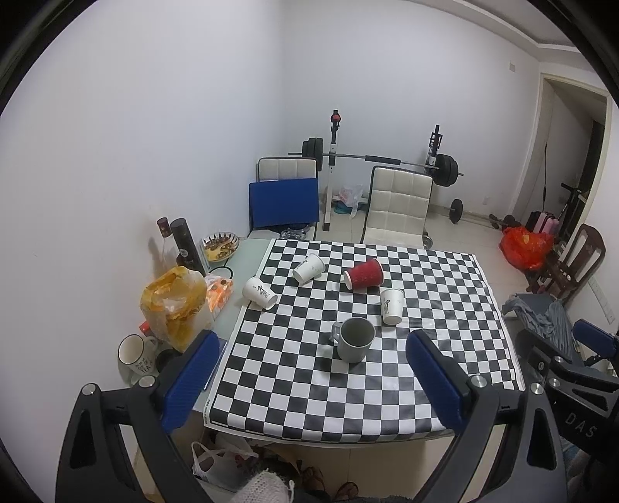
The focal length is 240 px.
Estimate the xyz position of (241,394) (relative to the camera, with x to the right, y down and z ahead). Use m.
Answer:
(-0.169, 0.322, 0.494)

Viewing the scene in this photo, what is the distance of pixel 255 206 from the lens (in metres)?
1.47

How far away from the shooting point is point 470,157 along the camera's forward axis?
2084 millimetres

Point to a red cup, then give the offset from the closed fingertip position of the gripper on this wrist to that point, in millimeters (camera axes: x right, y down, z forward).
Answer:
(364, 274), offset (164, 3, 587)

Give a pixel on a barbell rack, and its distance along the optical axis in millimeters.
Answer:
[379, 159], 2016 millimeters

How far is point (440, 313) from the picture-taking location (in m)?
0.67

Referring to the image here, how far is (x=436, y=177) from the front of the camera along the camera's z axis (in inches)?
79.12

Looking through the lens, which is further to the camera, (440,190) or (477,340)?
(440,190)

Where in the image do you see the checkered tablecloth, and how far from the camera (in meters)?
(426, 310), 0.686 meters

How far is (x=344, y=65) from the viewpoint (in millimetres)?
1647

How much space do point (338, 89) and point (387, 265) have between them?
1925mm

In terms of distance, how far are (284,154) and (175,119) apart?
5.604 ft

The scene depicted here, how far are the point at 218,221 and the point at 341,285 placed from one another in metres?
0.67

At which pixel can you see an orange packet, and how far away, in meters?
(219, 292), 0.672 meters

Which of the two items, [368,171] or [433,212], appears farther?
[433,212]

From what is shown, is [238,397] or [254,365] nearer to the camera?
[238,397]

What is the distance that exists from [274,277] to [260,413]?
1.466 feet

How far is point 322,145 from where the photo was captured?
78.83 inches

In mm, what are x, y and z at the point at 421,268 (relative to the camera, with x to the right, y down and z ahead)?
(416, 24, 830)

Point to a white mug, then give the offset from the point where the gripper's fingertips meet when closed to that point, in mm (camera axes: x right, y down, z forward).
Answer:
[135, 354], offset (-478, 218, 351)

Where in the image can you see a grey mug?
(353,339)

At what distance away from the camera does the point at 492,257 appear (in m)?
2.01

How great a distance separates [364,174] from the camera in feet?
7.77
